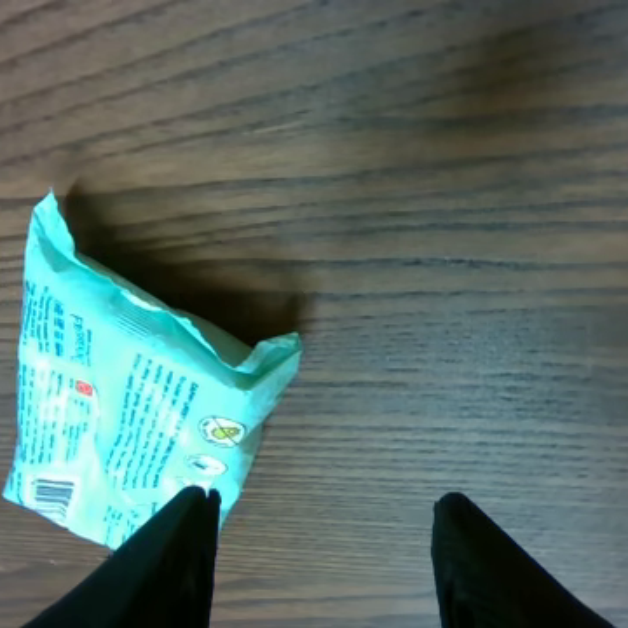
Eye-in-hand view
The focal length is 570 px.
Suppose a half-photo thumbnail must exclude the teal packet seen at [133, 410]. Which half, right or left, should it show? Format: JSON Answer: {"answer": "right"}
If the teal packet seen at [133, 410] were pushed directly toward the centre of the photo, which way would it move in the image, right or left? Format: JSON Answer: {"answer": "right"}
